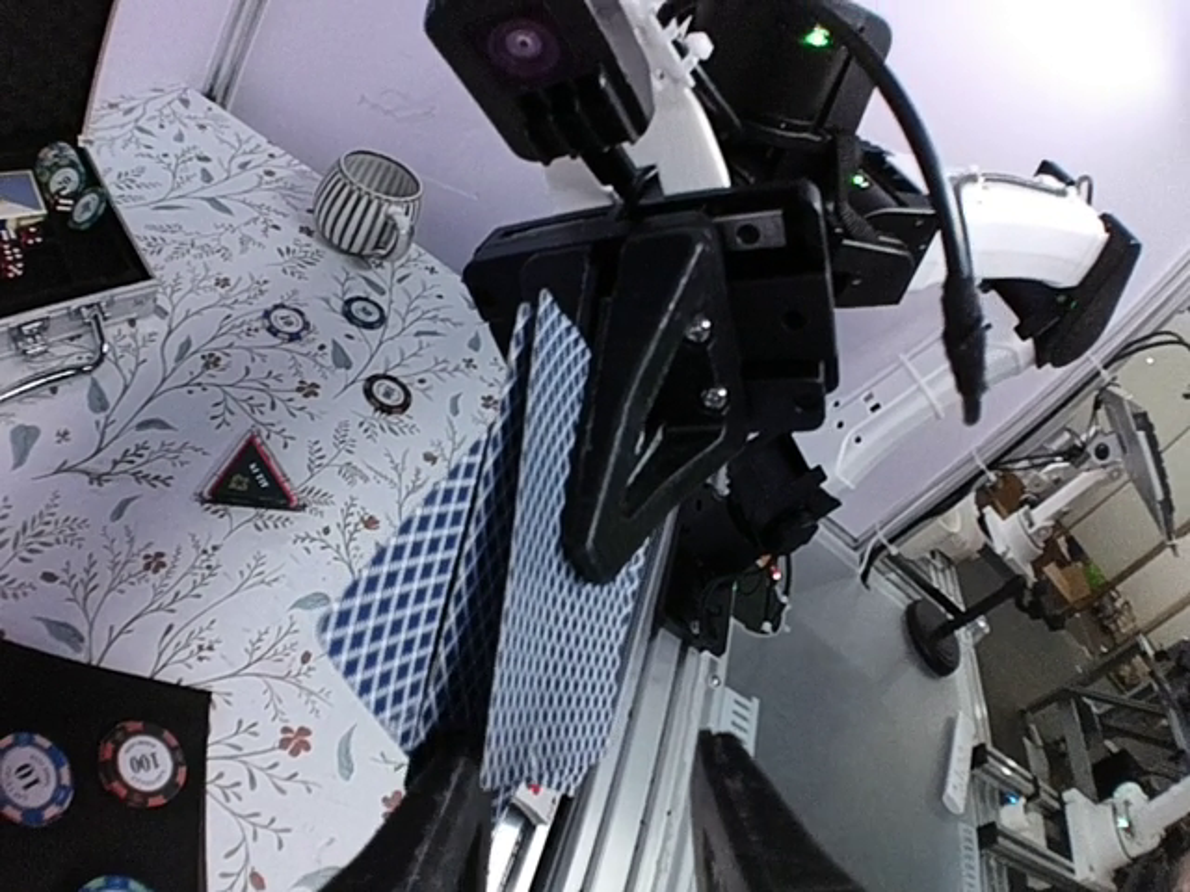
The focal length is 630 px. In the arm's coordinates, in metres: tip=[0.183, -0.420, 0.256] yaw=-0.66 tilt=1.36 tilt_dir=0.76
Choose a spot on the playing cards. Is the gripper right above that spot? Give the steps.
Playing cards: pixel (538, 616)
Where the gripper would land: (549, 779)
Error right in the picture ≈ -0.012 m
Error up in the picture ≈ 0.024 m
Picture right, in the arm's axes = (cos(yaw), sin(yaw)) = (cos(-0.66), sin(-0.66)) = (0.790, -0.613)
Picture up, in the arm's axes = (-sin(yaw), cos(yaw)) = (0.613, 0.790)
Move = error right · picture right + error up · picture up = -0.012 · (0.790, -0.613) + 0.024 · (0.613, 0.790) = (0.005, 0.026) m
Target = tip + move = (0.183, -0.420) + (0.005, 0.026) = (0.188, -0.394) m
Distance to move = √(0.005² + 0.026²) = 0.026 m
Lined up (within 0.02 m)? 0.026 ≥ 0.02, so no
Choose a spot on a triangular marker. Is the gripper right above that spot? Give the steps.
Triangular marker: pixel (251, 480)
Where the gripper would land: (549, 779)
Error right in the picture ≈ -0.091 m
Error up in the picture ≈ 0.213 m
Picture right, in the arm's axes = (cos(yaw), sin(yaw)) = (cos(-0.66), sin(-0.66)) = (0.790, -0.613)
Picture up, in the arm's axes = (-sin(yaw), cos(yaw)) = (0.613, 0.790)
Move = error right · picture right + error up · picture up = -0.091 · (0.790, -0.613) + 0.213 · (0.613, 0.790) = (0.059, 0.224) m
Target = tip + move = (0.183, -0.420) + (0.059, 0.224) = (0.242, -0.196) m
Distance to move = √(0.059² + 0.224²) = 0.232 m
Lined up (within 0.02 m)? 0.232 ≥ 0.02, so no
